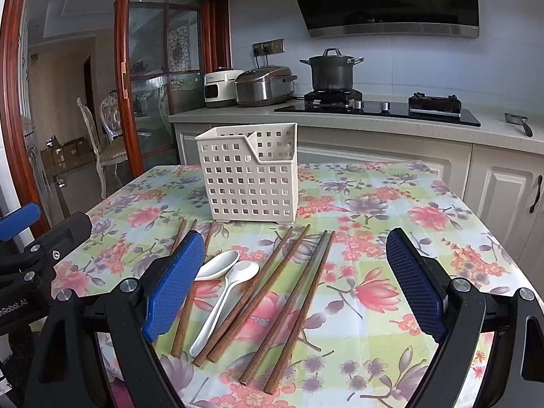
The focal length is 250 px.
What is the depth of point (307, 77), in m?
1.485
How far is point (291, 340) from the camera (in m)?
0.197
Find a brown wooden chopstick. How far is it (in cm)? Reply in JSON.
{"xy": [219, 348], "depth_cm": 18.6}
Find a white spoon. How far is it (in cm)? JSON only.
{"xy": [244, 270], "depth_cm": 27.7}
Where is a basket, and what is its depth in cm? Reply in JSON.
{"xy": [249, 163], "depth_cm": 36.8}
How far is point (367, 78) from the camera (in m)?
1.294
